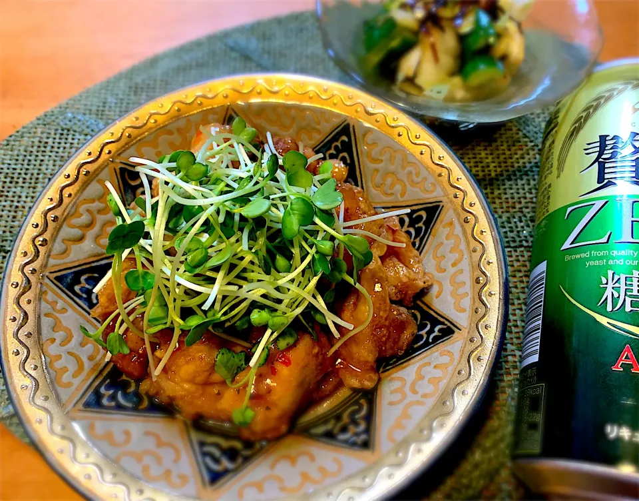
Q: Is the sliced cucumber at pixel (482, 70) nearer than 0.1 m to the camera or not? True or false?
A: false
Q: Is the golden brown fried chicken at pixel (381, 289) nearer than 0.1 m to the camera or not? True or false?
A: false
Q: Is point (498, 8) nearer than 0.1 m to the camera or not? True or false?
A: false
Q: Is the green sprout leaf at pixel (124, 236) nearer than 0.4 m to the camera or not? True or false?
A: true
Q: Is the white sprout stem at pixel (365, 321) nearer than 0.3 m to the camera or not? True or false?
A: true
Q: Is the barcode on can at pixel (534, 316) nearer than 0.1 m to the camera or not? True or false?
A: false
